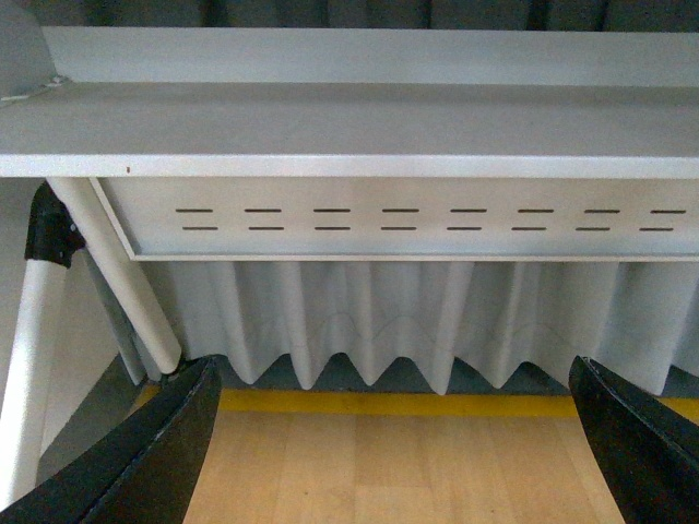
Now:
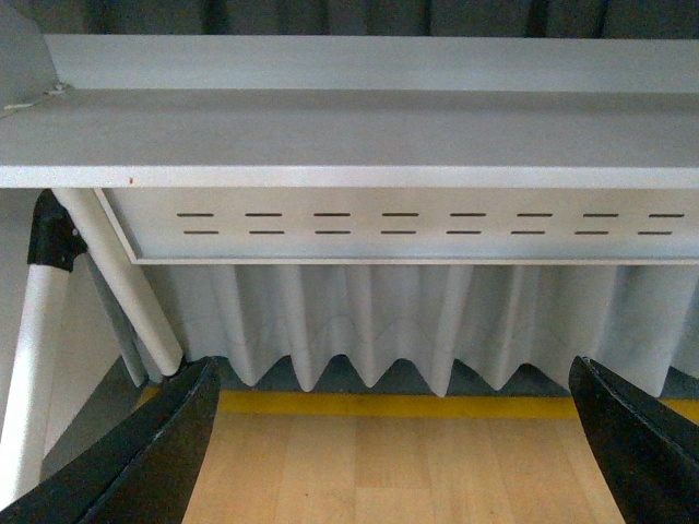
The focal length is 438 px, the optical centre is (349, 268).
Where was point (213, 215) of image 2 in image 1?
[212, 211]
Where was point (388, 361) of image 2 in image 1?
[388, 360]
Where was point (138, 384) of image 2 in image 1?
[136, 382]
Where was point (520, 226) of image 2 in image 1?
[521, 222]
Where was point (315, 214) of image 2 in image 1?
[314, 210]
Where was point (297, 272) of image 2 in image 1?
[297, 269]
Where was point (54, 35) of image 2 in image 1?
[51, 27]
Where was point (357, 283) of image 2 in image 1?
[357, 280]
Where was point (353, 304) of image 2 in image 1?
[352, 300]
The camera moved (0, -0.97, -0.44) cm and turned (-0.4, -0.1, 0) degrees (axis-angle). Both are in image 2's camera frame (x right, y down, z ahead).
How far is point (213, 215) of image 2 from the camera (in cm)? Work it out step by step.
Match in image 1: (212, 211)
Lens distortion: small
Corrected for the turn = (212, 211) rotated by (0.4, 0.1, 0) degrees = (213, 208)
Disparity in y = 208 - 215 = -7 px, too small to triangulate
Estimated depth ≈ 55.2 cm
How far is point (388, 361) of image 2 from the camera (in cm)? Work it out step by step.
Match in image 1: (388, 360)
Lens distortion: small
Corrected for the turn = (388, 360) rotated by (0.4, 0.1, 0) degrees = (389, 357)
Disparity in y = 357 - 361 = -4 px, too small to triangulate
Estimated depth ≈ 79.8 cm
